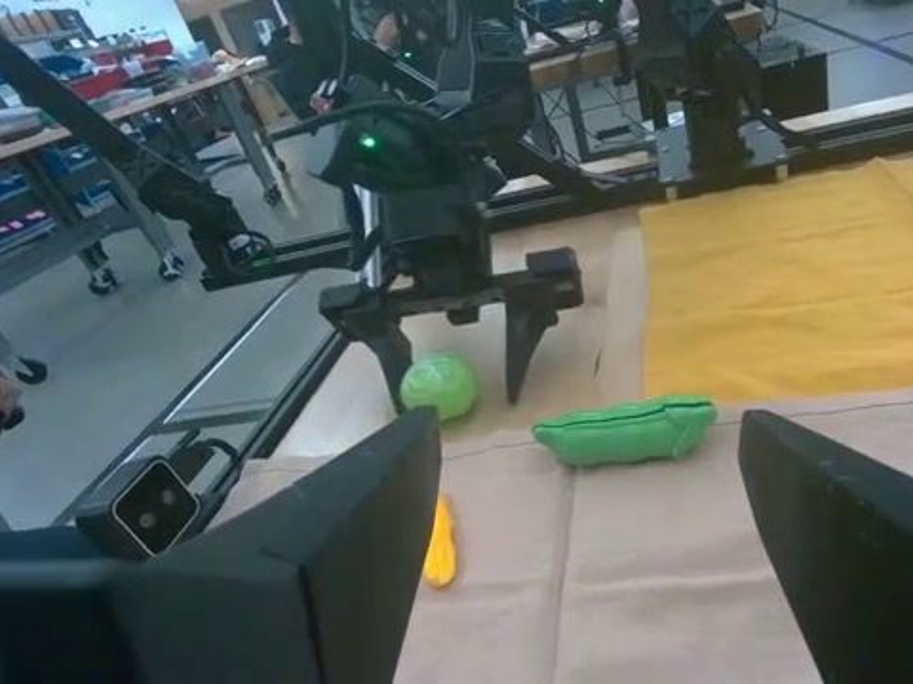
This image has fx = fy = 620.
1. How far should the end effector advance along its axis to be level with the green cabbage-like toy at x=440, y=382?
26.0 centimeters.
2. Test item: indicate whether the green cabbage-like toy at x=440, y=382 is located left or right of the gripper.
Left.
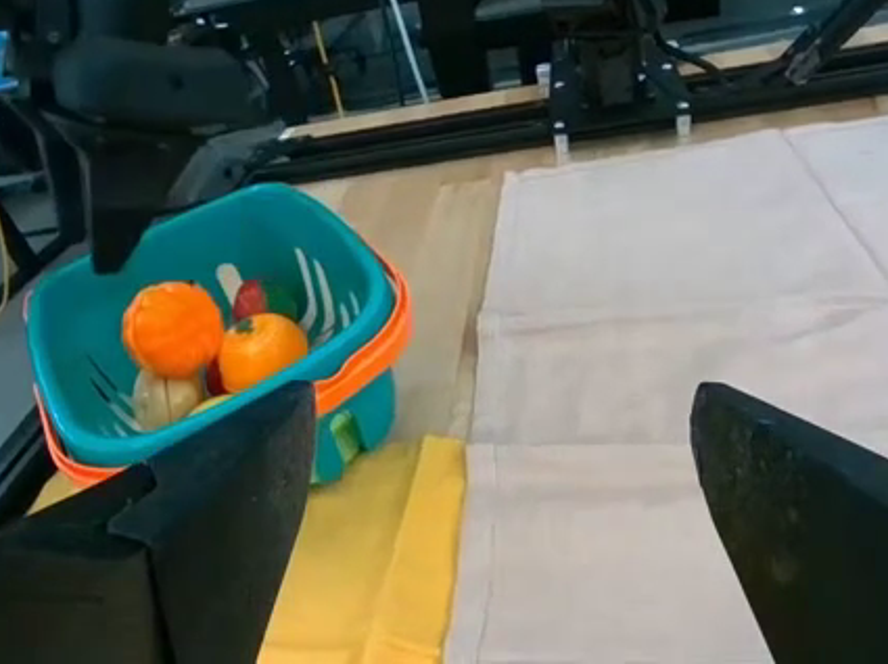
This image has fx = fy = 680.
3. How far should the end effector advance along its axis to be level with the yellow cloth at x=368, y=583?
13.6 centimeters.
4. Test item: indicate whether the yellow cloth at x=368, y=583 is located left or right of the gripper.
Left.
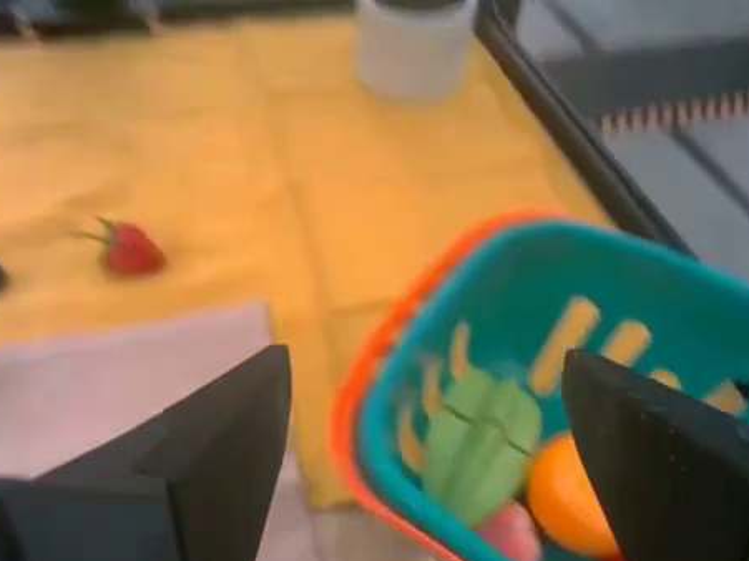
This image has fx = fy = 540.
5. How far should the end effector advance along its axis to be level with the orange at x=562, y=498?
9.2 centimeters.
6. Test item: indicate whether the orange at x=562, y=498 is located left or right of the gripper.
Right.
